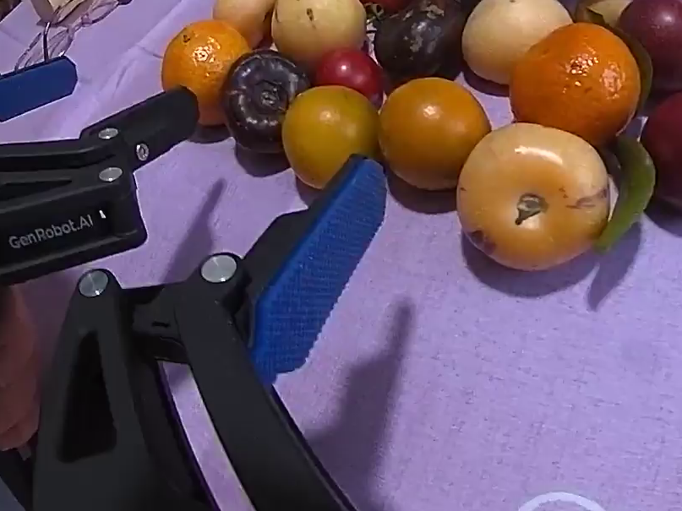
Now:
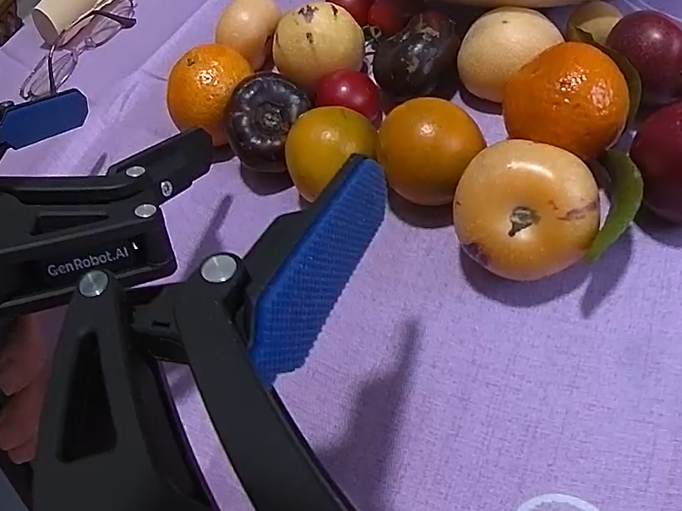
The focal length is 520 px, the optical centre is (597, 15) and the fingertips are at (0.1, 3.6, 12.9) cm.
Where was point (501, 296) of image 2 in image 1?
[506, 286]
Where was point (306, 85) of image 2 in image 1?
[305, 63]
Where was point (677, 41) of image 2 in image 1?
out of view
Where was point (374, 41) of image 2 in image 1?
[376, 19]
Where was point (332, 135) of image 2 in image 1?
[332, 115]
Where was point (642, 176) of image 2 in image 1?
[654, 164]
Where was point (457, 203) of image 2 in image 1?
[461, 189]
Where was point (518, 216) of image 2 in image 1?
[526, 204]
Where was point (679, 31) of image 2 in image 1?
out of view
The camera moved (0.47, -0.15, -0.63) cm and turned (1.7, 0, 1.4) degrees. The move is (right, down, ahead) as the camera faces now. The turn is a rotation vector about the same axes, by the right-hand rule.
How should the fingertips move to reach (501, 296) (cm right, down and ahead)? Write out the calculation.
Match in image 1: (506, 286)
Lens distortion: too large to triangulate
Depth ≈ 14.9 cm
Right of the camera ≈ -3.1 cm
Down from the camera ≈ 9.1 cm
Offset = (right, down, depth) - fingertips = (-3.1, 9.1, 14.9) - (0.1, 3.6, 12.9) = (-3.2, 5.5, 2.0) cm
Would closing now pinch that exact spot? no
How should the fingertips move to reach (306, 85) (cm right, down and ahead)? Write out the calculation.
Match in image 1: (305, 63)
Lens distortion: too large to triangulate
Depth ≈ 20.1 cm
Right of the camera ≈ -12.8 cm
Down from the camera ≈ 3.1 cm
Offset = (right, down, depth) - fingertips = (-12.8, 3.1, 20.1) - (0.1, 3.6, 12.9) = (-12.9, -0.5, 7.2) cm
Would closing now pinch that exact spot? no
